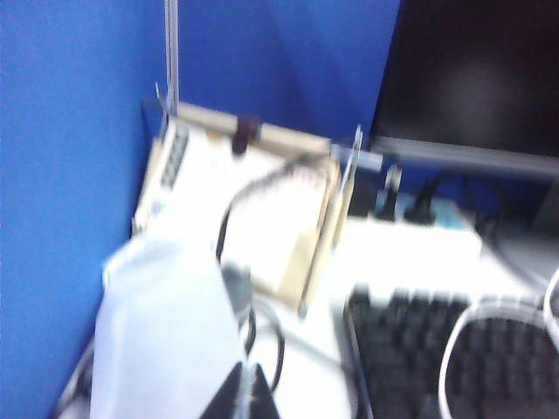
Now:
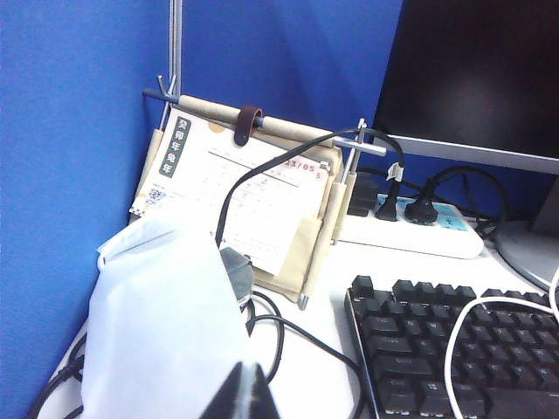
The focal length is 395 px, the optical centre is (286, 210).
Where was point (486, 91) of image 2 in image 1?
[484, 97]
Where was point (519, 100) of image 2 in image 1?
[518, 106]
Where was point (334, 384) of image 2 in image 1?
[333, 394]
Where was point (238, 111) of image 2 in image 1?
[237, 120]
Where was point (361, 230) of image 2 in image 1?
[360, 232]
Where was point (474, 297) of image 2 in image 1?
[470, 303]
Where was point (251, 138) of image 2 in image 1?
[249, 146]
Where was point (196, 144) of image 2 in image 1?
[196, 154]
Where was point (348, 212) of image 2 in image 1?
[349, 214]
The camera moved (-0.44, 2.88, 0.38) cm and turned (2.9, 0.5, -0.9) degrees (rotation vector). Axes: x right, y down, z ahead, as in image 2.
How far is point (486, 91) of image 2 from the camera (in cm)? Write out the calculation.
Same point in image 1: (484, 97)
Lens distortion: small
With the camera's turn undone = (484, 97) rotated by (-2.9, -0.5, 0.9) degrees = (479, 122)
Shift in y = 122 - 91 = 31 px
Pixels from centre = 122 - 210 = -88 px
Depth = (focal length · move down - pixels from centre · move ahead) / shift = (395 · 2.88 - (-88) · 0.38) / 31 = (1137.6 - (-33.44)) / 31 = 1171.04 / 31 = 37.8 cm
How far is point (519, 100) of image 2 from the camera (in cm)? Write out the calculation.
Same point in image 1: (518, 106)
Lens distortion: small
With the camera's turn undone = (518, 106) rotated by (-2.9, -0.5, 0.9) degrees = (512, 131)
Shift in y = 131 - 100 = 31 px
Pixels from centre = 131 - 210 = -79 px
Depth = (focal length · move down - pixels from centre · move ahead) / shift = (395 · 2.88 - (-79) · 0.38) / 31 = (1137.6 - (-30.02)) / 31 = 1167.62 / 31 = 37.7 cm
